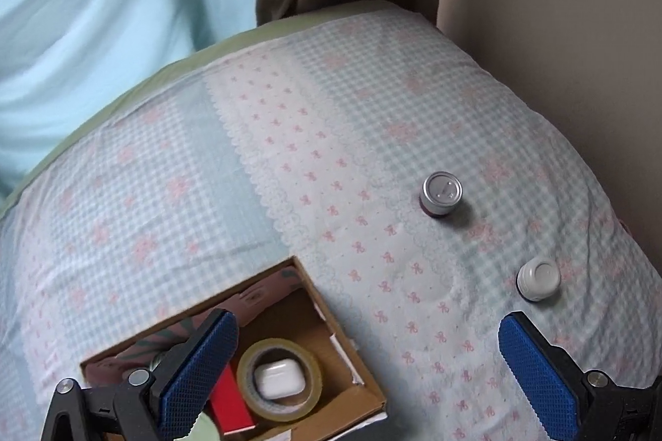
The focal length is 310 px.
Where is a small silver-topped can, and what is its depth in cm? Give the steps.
Position in the image: (440, 194)
Endpoints: (423, 210), (456, 177)
Span in the image = sqrt((456 - 423)^2 + (210 - 177)^2) = 47 px
Real span ≈ 6.2 cm
Distance from the camera = focal length * real span / span in the image = 310 * 6.2 / 47 = 40.9 cm
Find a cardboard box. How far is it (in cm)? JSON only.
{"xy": [351, 403], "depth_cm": 27.0}
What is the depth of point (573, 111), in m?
0.569
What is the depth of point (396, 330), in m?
0.360
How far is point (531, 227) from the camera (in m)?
0.418
